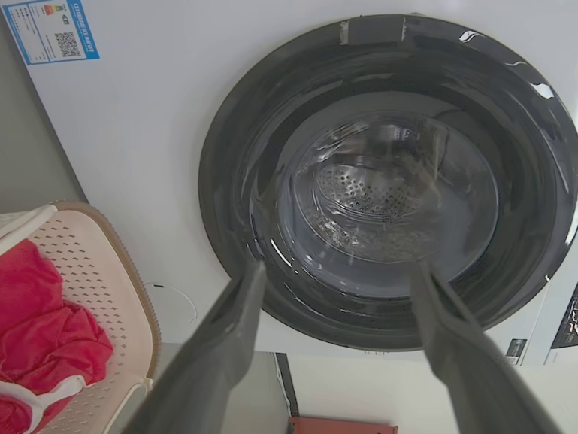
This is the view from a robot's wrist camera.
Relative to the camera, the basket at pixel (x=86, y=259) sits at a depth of 21 inches.
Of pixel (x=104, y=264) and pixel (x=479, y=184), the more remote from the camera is pixel (x=104, y=264).
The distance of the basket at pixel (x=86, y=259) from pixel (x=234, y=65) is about 13 inches.
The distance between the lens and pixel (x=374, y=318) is 24 inches.
